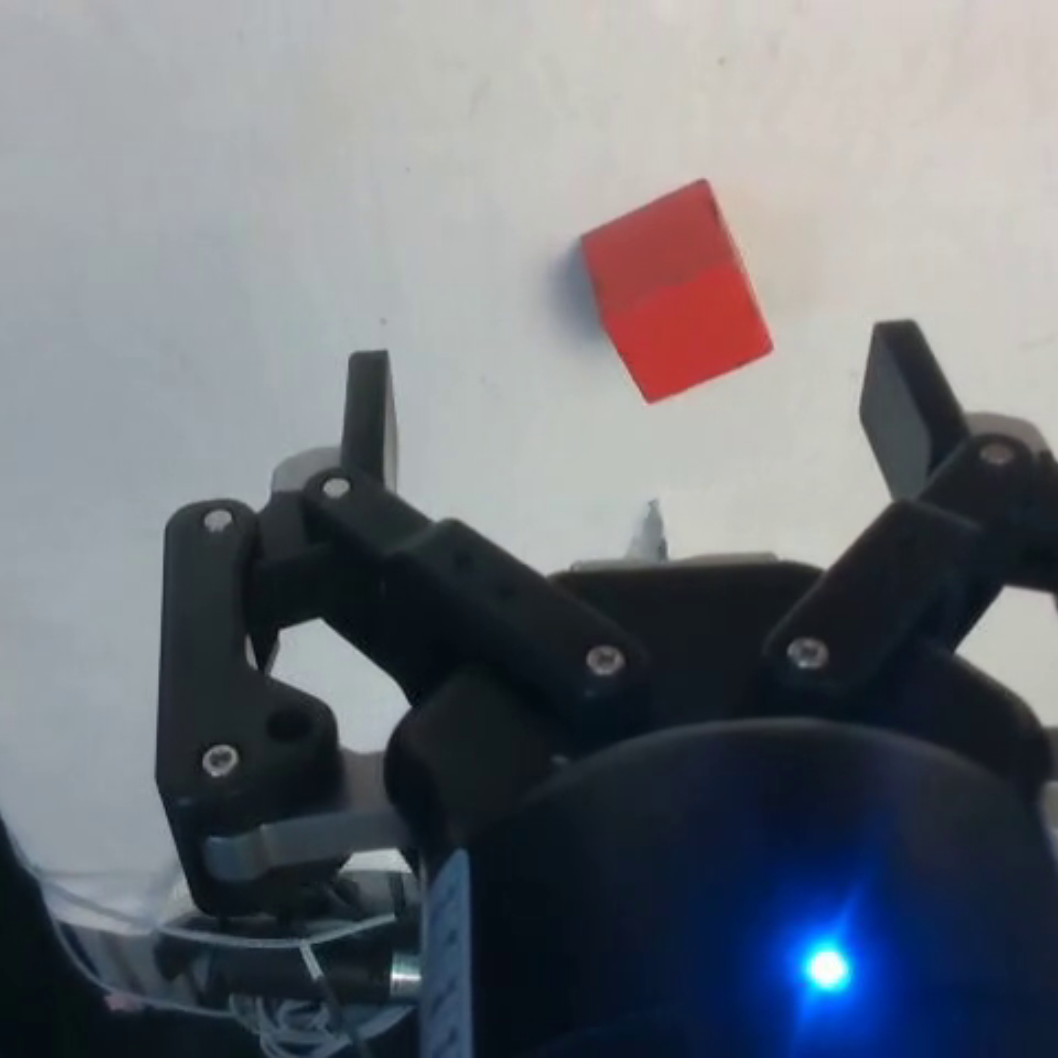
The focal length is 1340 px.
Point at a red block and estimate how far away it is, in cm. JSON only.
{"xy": [677, 292], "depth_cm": 46.0}
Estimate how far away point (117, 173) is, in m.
0.472
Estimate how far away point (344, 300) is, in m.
0.519
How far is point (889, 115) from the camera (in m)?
0.471
